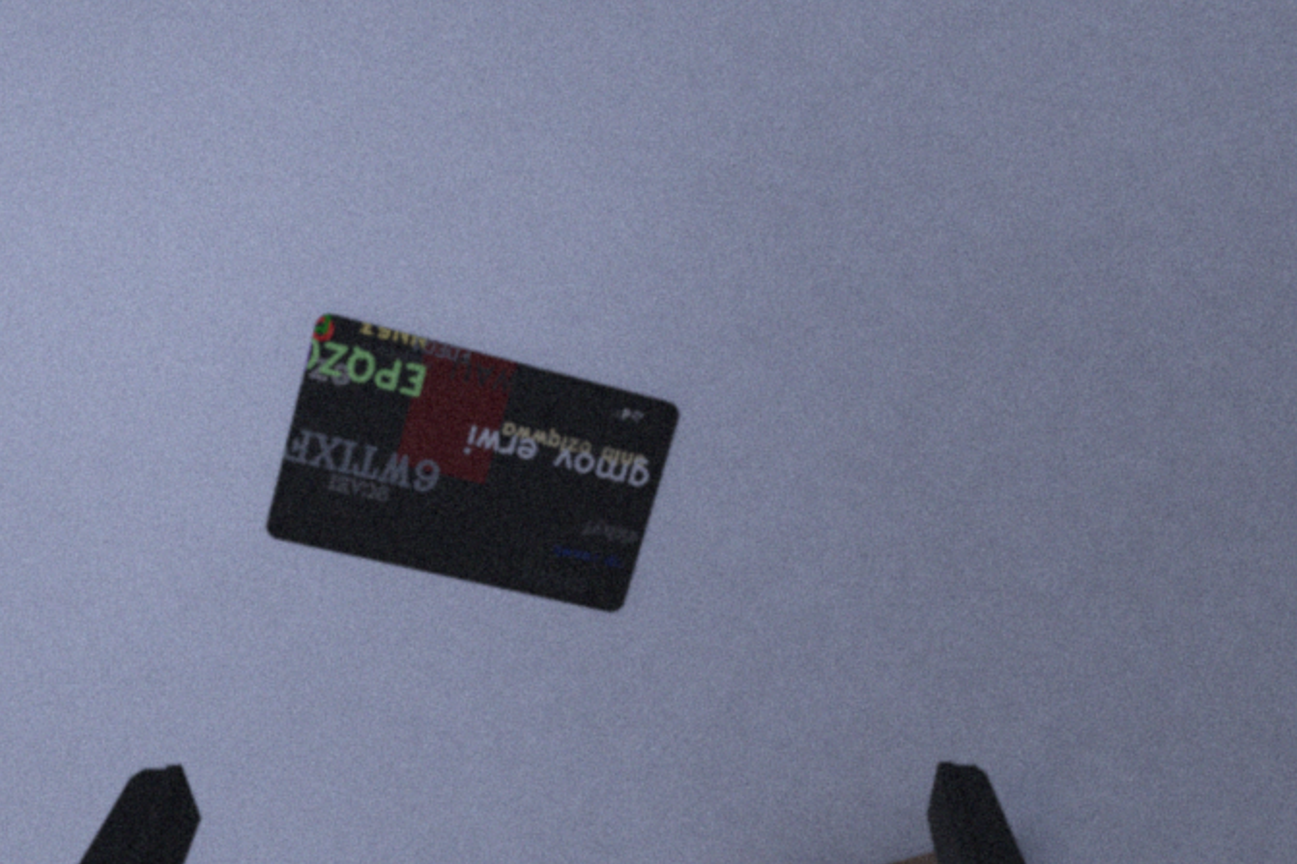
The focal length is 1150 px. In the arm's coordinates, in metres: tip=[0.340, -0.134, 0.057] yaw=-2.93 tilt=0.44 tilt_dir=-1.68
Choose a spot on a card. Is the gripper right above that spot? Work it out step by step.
Card: at (468, 464)
Spot straight below the gripper: (517, 455)
Error right in the image ≈ -0.012 m
Error up in the image ≈ -0.002 m
Image right, in the arm's axes = (cos(yaw), sin(yaw)) = (cos(-2.93), sin(-2.93)) = (-0.978, -0.210)
Image up, in the arm's axes = (-sin(yaw), cos(yaw)) = (0.210, -0.978)
Move = error right * image right + error up * image up = -0.012 * (-0.978, -0.210) + (-0.002) * (0.210, -0.978) = (0.011, 0.004) m
Target = tip + move = (0.340, -0.134) + (0.011, 0.004) = (0.351, -0.130) m
Distance to move = sqrt(0.011^2 + 0.004^2) = 0.012 m
Lined up (within 0.02 m)? 0.012 < 0.02, so yes
